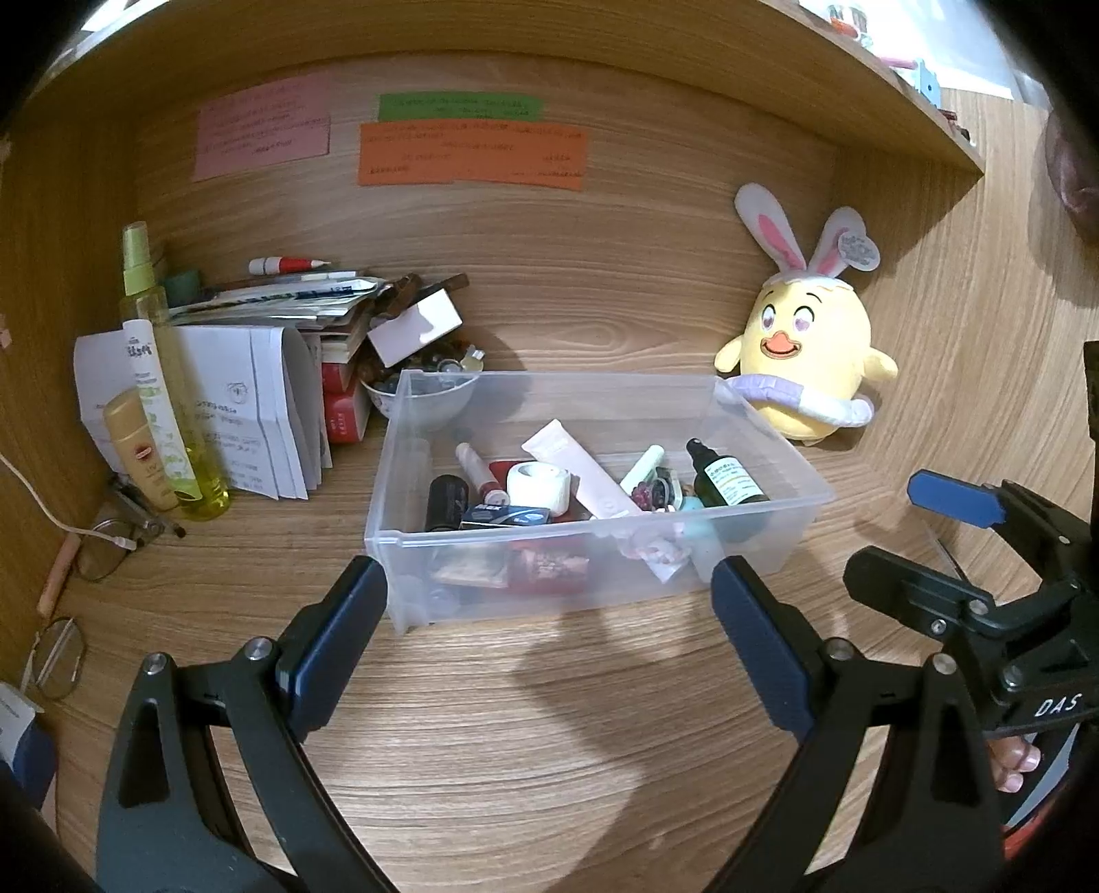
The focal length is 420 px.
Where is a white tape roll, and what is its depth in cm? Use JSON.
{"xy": [540, 485], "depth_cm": 25.3}
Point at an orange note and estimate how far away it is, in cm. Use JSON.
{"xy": [440, 150], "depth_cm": 29.9}
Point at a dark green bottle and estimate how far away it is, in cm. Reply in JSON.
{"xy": [722, 481], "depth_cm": 27.6}
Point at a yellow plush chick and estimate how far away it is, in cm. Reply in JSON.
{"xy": [803, 354], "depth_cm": 34.2}
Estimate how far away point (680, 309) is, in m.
0.436
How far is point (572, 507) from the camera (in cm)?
27.7
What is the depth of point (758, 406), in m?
0.382
